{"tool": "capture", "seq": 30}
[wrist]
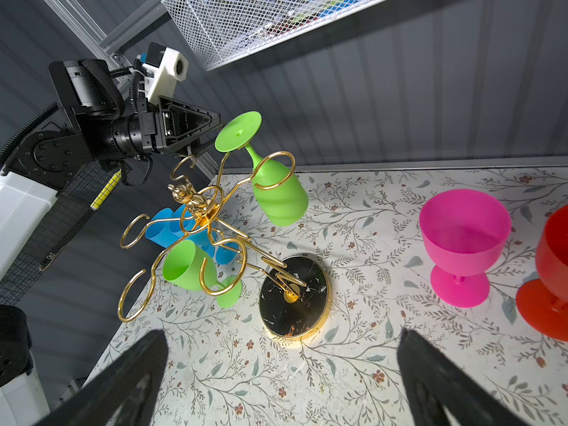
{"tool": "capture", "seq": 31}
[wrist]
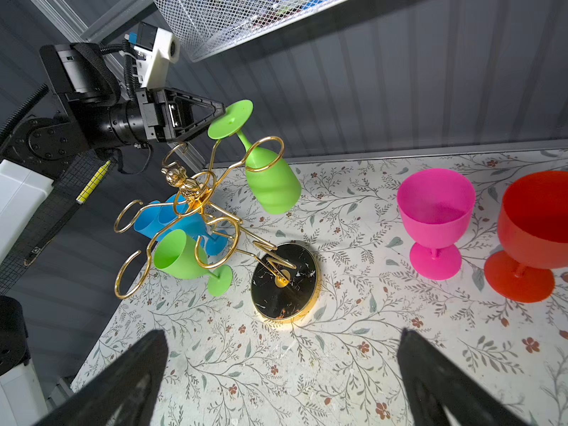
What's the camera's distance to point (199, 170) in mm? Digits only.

982

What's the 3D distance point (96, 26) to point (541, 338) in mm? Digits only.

1028

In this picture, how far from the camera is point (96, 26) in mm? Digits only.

583

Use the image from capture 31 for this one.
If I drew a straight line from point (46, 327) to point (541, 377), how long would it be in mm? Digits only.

999

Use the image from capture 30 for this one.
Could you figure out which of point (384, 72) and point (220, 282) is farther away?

point (220, 282)

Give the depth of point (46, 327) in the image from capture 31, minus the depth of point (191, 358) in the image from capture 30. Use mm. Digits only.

97

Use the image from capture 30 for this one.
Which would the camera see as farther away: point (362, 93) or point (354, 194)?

point (354, 194)

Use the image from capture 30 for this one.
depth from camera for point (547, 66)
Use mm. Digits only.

341

